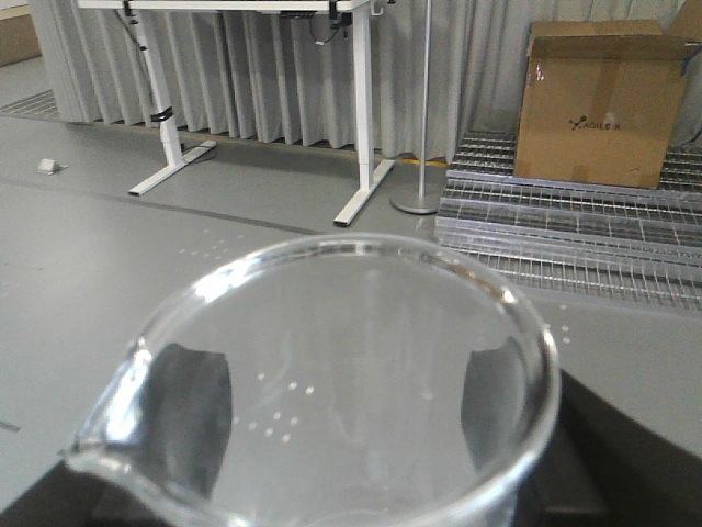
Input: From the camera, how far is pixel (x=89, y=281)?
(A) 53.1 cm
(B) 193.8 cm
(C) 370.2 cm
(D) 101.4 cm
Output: B
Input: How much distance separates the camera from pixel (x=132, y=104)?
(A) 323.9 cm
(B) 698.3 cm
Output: A
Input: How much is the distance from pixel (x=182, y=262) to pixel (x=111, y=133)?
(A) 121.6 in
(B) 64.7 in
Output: B
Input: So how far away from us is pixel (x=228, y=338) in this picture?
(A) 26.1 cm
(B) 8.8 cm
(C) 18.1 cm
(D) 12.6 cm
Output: D
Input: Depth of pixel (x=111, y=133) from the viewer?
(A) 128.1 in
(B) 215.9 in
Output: A
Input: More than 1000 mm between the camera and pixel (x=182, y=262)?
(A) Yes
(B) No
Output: A
